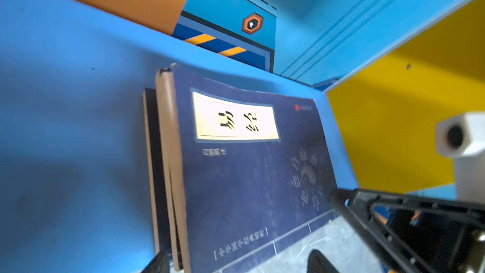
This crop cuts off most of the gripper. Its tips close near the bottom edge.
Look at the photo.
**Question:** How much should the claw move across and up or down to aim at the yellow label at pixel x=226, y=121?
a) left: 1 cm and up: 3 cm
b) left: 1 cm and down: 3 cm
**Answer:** a) left: 1 cm and up: 3 cm

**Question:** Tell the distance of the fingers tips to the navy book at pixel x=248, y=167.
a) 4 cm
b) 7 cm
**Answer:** b) 7 cm

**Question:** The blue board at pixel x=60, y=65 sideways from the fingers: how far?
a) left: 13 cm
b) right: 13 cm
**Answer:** a) left: 13 cm

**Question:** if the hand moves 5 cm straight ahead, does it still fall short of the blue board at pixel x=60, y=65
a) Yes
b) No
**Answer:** a) Yes

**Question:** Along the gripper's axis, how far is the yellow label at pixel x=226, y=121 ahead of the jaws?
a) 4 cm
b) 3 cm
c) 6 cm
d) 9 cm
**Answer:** d) 9 cm

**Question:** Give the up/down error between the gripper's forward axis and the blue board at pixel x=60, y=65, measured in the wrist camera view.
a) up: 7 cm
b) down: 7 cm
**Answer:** a) up: 7 cm

